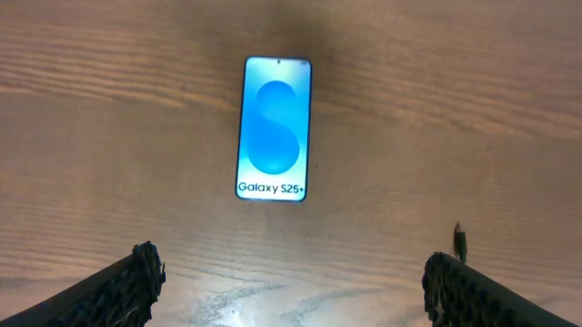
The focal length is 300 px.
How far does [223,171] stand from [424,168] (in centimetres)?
22.4

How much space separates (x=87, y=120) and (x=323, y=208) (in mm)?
272

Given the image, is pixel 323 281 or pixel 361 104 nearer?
pixel 323 281

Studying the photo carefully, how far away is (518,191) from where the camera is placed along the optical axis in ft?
1.10

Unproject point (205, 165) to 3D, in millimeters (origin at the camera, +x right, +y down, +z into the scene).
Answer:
(-92, 2, 321)

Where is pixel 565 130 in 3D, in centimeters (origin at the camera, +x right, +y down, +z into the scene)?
(32.5, -3.9, 34.8)

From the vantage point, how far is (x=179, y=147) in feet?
1.05

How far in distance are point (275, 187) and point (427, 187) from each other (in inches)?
6.69

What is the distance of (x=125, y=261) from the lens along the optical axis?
0.09m

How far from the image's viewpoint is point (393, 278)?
1.042 ft

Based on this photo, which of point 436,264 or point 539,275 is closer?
point 436,264

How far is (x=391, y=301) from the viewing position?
31.5 cm

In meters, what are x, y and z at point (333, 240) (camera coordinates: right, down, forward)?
(0.045, 0.083, 0.319)

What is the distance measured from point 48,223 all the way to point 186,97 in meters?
0.19

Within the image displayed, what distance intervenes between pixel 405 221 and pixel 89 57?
39.3cm

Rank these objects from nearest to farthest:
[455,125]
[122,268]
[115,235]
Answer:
[122,268] < [115,235] < [455,125]

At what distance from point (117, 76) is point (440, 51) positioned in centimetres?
37.1

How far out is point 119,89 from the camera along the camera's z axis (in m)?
0.33

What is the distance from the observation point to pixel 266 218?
31.8 centimetres

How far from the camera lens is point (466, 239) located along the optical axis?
1.070ft

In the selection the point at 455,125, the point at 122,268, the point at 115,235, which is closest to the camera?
the point at 122,268

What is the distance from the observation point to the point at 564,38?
36.2cm

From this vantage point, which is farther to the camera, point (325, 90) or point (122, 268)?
point (325, 90)
